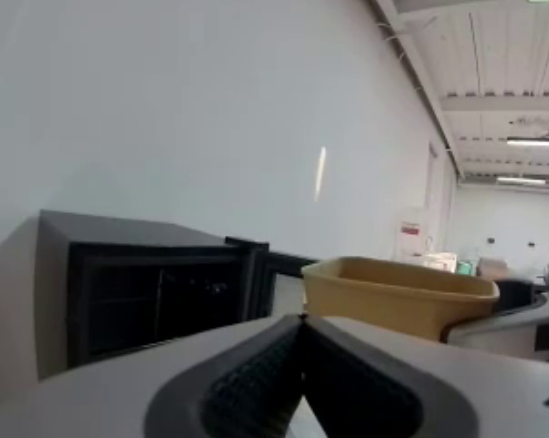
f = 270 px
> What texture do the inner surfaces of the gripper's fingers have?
They have a dark, bumpy, textured surface.
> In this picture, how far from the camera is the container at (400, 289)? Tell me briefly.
In camera coordinates, the container at (400, 289) has a depth of 0.18 m.
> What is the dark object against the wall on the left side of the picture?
An open black box-like cabinet, possibly a safe or mini fridge
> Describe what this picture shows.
A robot gripper points over a pale surface toward an open black cabinet and a tan bin, with a white wall and a large room behind them.
